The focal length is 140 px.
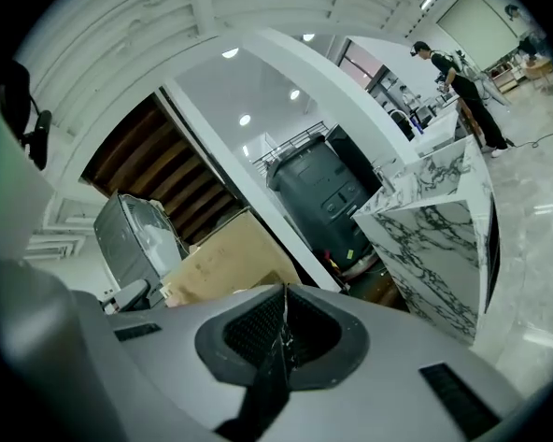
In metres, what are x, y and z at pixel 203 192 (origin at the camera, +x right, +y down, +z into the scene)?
(-1.202, -0.449, 2.142)

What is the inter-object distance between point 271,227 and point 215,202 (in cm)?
197.7

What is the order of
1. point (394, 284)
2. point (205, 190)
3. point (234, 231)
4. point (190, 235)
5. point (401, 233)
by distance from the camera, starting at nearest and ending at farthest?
1. point (401, 233)
2. point (234, 231)
3. point (394, 284)
4. point (205, 190)
5. point (190, 235)

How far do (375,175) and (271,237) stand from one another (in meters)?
0.975

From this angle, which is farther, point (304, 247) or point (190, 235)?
point (190, 235)

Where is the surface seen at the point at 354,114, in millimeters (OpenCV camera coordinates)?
(498, -689, 692)

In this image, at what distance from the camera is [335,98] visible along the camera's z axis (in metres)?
0.708

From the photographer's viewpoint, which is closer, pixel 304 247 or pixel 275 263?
pixel 275 263

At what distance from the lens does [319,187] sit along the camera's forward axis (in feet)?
2.973

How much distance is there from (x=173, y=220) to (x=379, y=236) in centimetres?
269.1

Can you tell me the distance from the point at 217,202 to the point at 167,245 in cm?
150.8

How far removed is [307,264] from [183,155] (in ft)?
6.388

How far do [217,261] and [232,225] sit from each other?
0.519ft

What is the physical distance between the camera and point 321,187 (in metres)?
0.906

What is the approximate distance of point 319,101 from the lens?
32.77 inches

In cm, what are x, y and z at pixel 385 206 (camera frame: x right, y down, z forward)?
(47.8, -6.3, 51.7)

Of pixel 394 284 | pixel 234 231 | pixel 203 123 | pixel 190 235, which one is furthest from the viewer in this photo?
pixel 190 235

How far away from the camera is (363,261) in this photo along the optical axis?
86.2 cm

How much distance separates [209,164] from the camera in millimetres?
1791

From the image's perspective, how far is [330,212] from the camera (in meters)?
0.897

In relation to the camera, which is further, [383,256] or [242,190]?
[242,190]

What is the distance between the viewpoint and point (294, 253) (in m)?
0.799

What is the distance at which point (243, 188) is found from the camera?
79.5cm
